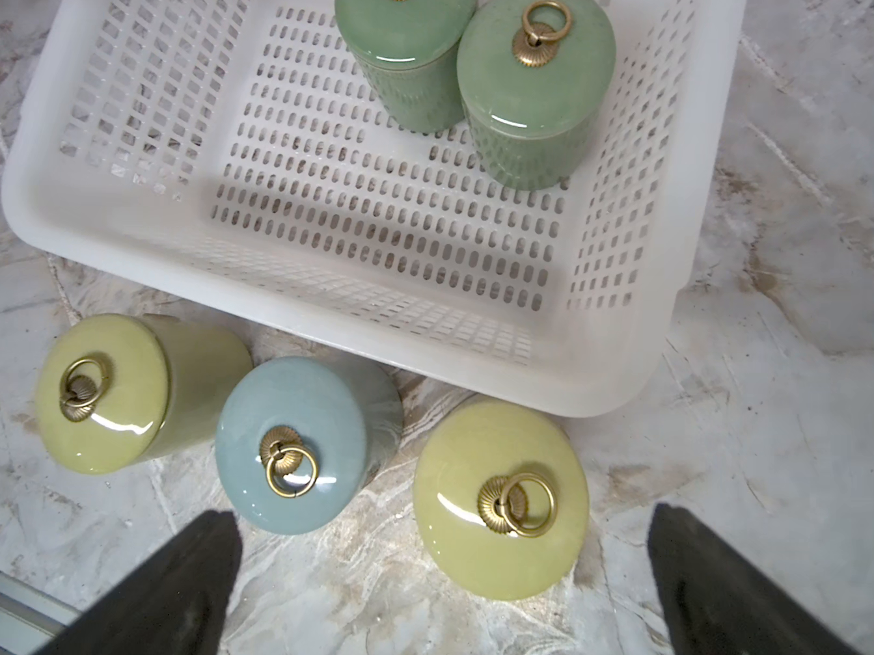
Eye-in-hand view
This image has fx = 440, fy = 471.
does the tool need to go right to center on the white perforated basket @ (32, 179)
Yes or no?
No

Approach-axis distance from fingertips to the white perforated basket, please. Measure in inches. No need to be exact.
7

In the gripper frame, what's the up/down move from the current aim to the white perforated basket in inches? No need to be exact. Count down as positive.
-1

